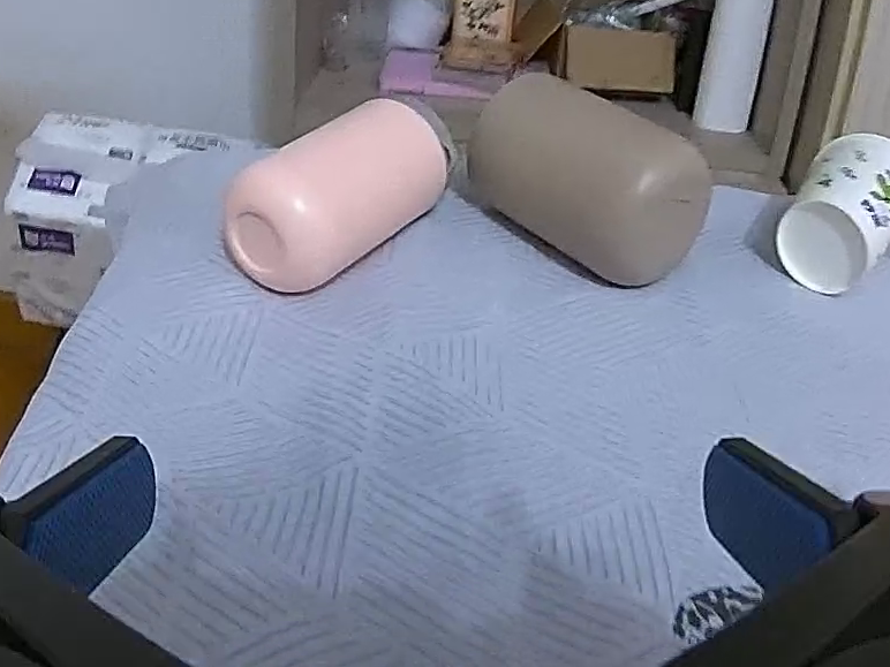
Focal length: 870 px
Query: A vertical line sweeps across the photo from left to right. Which does it reach last, the white paper cup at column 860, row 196 or the pink tumbler?
Result: the white paper cup
Query: With pixel x increasing to the right, is the white paper cup's x-coordinate minus the image centre's x positive or negative?
Result: positive
